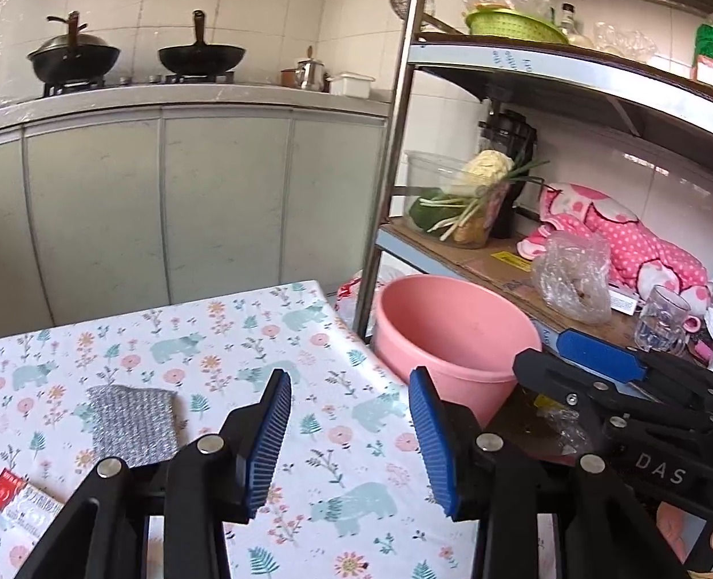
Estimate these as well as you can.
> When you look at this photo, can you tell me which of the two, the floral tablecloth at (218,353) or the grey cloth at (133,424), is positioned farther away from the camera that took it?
The floral tablecloth.
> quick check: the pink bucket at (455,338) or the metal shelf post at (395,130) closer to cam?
The pink bucket.
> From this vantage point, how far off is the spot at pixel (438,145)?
104.4 cm.
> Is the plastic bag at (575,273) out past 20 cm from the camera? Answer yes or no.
Yes.
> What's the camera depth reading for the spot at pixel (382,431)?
30.7 cm.
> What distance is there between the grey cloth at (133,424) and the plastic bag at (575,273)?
62.0 cm.
